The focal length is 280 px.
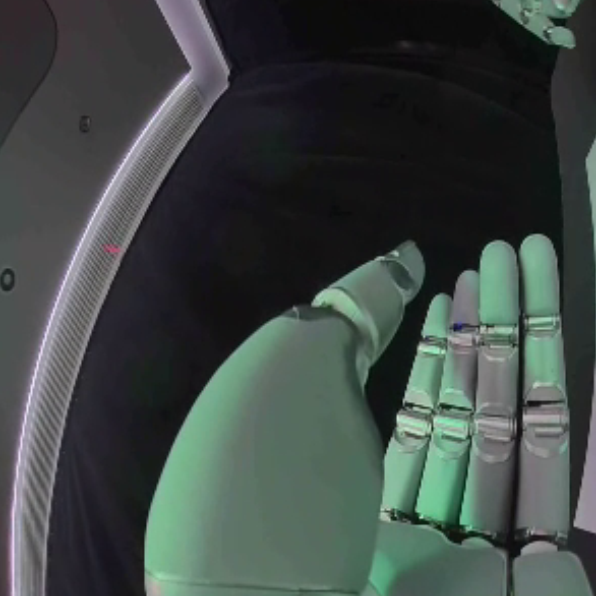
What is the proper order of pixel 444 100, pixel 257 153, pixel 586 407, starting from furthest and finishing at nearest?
pixel 257 153
pixel 444 100
pixel 586 407

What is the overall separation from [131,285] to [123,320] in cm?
13.4

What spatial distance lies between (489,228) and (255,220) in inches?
28.19

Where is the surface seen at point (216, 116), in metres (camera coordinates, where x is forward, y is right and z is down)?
(1.454, -0.478, -0.812)

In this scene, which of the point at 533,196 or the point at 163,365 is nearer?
the point at 533,196

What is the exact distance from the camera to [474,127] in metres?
0.699

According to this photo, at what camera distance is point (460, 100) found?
0.761 m

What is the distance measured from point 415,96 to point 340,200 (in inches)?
17.60

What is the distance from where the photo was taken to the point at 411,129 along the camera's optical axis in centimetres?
80.0

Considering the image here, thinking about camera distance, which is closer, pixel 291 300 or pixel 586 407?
pixel 586 407

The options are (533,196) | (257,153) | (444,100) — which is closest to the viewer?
(533,196)

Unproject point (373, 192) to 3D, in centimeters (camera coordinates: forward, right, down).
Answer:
(77.2, 20.9, -25.2)

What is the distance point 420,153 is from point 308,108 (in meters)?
0.532

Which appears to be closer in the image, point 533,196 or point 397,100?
point 533,196

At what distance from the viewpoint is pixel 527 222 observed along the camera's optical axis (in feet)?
1.746

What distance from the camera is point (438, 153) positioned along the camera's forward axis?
722mm

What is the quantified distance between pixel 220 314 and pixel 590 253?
2.892ft

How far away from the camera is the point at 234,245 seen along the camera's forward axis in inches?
37.16

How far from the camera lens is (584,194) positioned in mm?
240

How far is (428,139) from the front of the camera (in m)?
0.757

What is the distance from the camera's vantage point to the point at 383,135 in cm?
84.0

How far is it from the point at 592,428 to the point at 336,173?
0.840m

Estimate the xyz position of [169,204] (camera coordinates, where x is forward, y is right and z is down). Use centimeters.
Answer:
(128.7, -62.7, -37.2)
